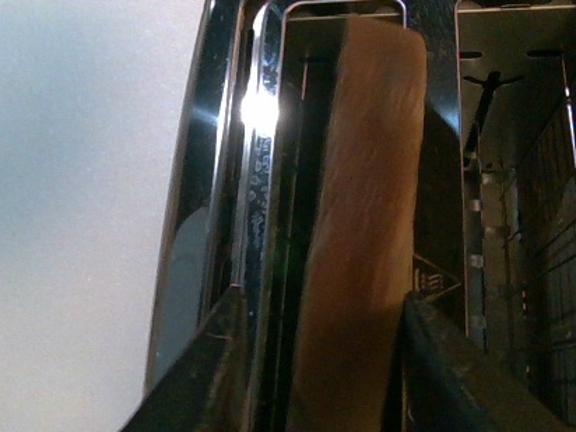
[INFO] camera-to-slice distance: 11.8 centimeters
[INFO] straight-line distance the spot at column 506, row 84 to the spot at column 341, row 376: 14.8 centimeters
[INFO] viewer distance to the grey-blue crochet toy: No grey-blue crochet toy visible
